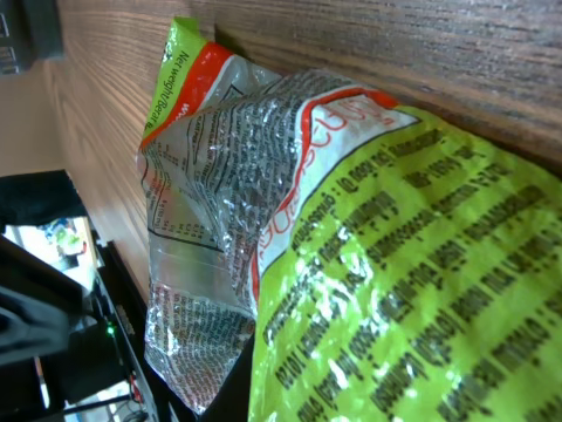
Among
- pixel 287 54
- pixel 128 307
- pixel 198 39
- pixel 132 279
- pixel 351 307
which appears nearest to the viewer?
pixel 351 307

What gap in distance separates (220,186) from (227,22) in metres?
0.056

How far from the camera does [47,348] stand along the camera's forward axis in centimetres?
11.6

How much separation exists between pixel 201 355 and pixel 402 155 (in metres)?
0.092

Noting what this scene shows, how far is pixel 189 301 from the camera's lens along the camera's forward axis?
0.119 metres

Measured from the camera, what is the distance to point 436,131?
0.063 m

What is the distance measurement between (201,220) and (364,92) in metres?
0.060

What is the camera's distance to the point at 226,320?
114mm

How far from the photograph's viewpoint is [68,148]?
636mm

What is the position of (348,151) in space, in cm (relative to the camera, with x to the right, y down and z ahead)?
(1.1, -1.0, 6.4)

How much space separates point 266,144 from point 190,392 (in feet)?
0.295

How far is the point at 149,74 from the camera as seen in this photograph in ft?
0.639

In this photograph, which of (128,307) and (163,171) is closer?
(163,171)

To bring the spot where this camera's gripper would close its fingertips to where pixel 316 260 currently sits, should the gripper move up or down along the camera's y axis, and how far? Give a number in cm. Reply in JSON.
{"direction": "up", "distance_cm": 2.7}

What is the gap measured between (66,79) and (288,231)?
1.614 feet

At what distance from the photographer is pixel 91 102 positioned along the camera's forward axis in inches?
13.88

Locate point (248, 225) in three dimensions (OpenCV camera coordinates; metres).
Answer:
(-0.008, 0.003, 0.090)

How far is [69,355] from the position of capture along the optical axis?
0.330 metres

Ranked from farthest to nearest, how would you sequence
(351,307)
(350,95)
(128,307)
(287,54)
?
(128,307), (287,54), (350,95), (351,307)

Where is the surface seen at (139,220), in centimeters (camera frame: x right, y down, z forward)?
(-11.1, 0.8, 30.2)

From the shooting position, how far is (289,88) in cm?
8.5

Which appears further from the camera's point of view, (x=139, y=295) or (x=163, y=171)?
(x=139, y=295)

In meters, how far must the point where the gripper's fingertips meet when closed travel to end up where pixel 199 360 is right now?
0.040

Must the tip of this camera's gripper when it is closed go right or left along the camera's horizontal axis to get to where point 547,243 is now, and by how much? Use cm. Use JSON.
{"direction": "right", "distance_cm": 3.2}

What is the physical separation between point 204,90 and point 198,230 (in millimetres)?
43

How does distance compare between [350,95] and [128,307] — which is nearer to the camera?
[350,95]

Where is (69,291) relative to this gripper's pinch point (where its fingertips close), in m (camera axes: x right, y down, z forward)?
(-0.067, -0.010, 0.023)
